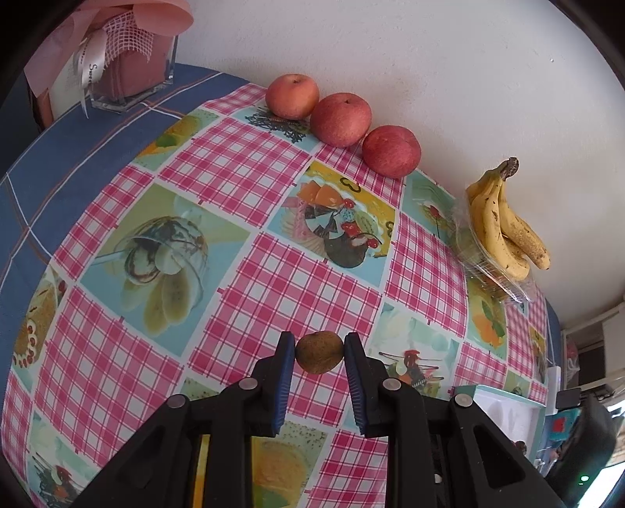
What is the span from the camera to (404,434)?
5.1 centimetres

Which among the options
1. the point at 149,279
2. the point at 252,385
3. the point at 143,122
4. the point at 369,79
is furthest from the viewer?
the point at 369,79

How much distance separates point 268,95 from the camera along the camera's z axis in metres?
0.246

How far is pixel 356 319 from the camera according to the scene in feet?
0.659

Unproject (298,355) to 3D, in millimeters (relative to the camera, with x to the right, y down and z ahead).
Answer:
(-9, 41, 119)

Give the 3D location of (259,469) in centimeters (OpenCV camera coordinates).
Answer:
(-4.2, 14.1, 12.9)

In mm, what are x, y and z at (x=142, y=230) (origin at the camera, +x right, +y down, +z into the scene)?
(-147, -38, 161)

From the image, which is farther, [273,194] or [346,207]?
[346,207]

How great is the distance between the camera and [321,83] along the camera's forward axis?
28.0cm

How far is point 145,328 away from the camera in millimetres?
139

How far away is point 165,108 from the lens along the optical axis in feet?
0.711

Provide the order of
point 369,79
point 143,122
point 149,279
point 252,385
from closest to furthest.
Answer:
point 252,385
point 149,279
point 143,122
point 369,79

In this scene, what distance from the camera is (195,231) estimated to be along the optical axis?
179 millimetres

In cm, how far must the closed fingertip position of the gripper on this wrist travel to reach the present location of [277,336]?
5.3

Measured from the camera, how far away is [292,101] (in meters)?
0.243

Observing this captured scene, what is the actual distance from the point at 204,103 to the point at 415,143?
0.937 ft

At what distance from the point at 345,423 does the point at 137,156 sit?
0.328 m

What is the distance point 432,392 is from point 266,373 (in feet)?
0.654

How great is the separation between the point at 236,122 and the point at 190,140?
64mm

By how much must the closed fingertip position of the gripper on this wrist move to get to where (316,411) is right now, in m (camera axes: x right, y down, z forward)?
(0.001, 0.069, 0.032)

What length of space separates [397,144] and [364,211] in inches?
4.06

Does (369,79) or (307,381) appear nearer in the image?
(307,381)

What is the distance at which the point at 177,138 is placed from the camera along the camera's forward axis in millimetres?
202

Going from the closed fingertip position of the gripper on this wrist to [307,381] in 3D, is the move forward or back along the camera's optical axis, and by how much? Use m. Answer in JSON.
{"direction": "forward", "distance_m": 0.038}

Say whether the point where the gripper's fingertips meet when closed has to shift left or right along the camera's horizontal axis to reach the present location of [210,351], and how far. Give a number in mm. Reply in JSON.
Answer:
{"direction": "left", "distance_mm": 75}

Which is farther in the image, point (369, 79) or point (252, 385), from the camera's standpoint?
point (369, 79)

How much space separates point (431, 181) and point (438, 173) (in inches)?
0.83
